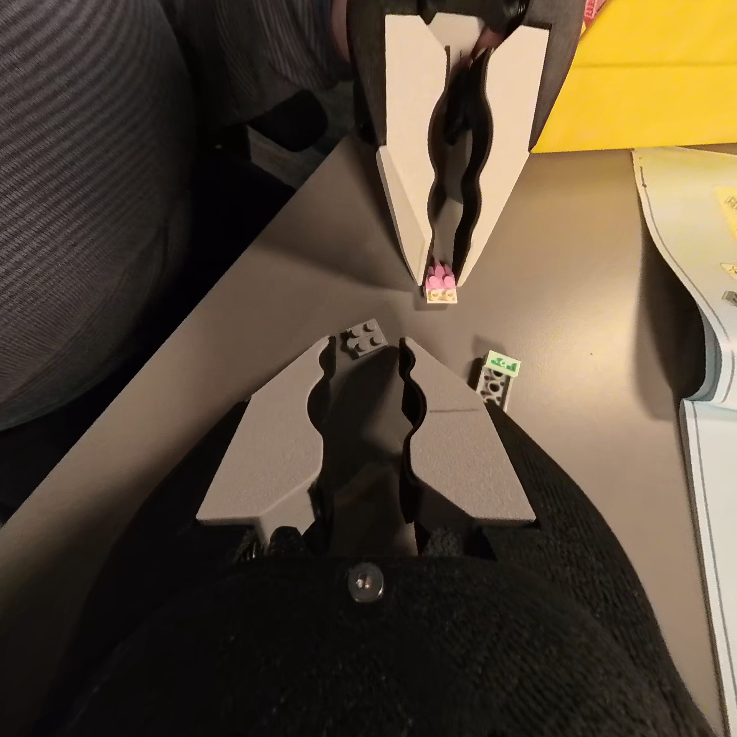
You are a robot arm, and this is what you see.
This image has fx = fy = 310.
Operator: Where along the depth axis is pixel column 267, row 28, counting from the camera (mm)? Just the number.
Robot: 191
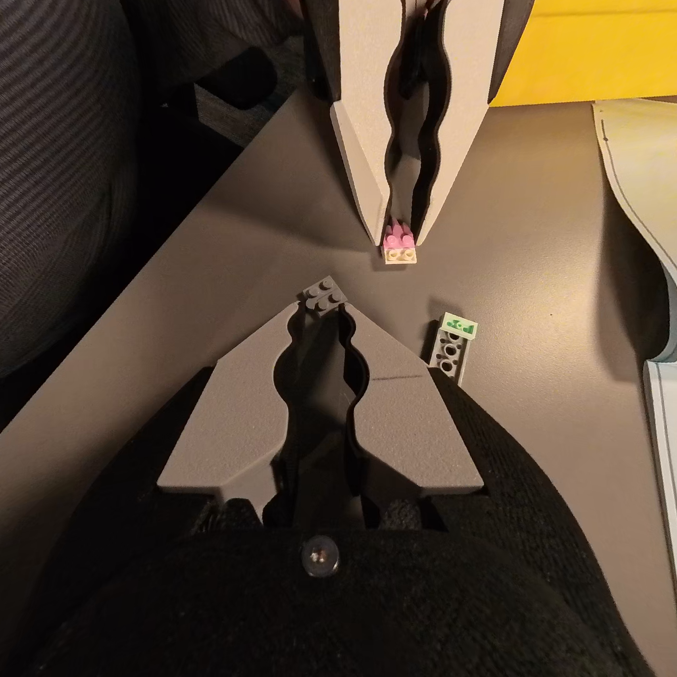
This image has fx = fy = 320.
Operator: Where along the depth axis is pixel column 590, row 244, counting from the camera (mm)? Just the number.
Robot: 184
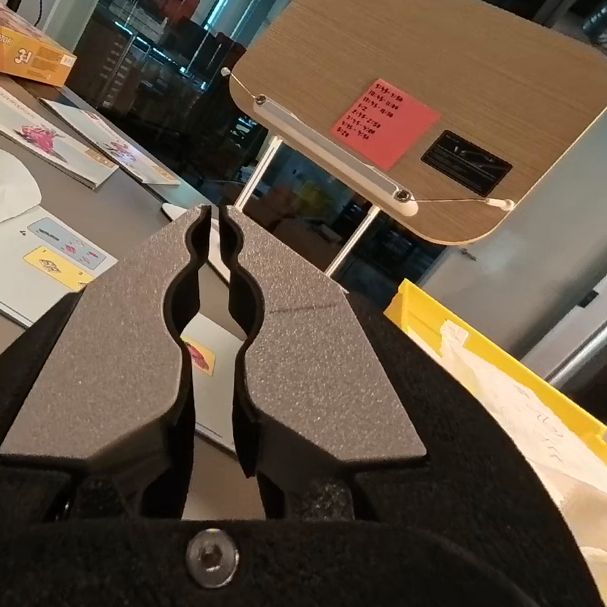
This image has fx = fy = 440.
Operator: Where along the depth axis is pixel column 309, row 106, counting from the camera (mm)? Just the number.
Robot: 484
